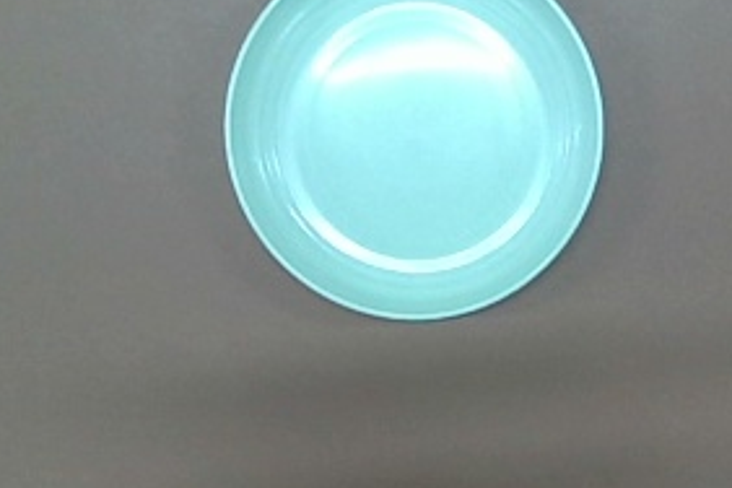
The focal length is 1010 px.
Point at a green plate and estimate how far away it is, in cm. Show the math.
Pixel: (414, 97)
Endpoints: (227, 128), (600, 128)
Size in the image = 600 - 227 = 373 px
Physical size ~ 19.5 cm
Distance from the camera = focal length * physical size / size in the image = 1010 * 19.5 / 373 = 52.8 cm
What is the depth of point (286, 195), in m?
0.54
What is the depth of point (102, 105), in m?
0.54
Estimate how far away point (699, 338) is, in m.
0.57
